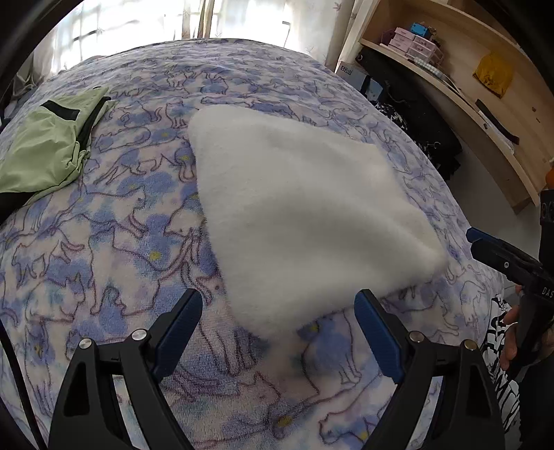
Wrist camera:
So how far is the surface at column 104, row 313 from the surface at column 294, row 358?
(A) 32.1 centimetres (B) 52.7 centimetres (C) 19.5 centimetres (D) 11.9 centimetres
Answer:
(C)
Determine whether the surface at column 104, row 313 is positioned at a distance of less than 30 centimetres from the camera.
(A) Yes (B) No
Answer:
(A)
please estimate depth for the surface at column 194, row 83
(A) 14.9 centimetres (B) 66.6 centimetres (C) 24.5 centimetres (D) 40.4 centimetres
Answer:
(D)
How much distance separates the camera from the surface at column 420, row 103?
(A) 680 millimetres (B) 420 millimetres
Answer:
(A)
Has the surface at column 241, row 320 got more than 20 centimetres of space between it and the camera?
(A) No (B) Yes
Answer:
(A)
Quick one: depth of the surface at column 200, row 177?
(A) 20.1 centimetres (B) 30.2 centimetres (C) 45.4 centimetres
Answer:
(A)
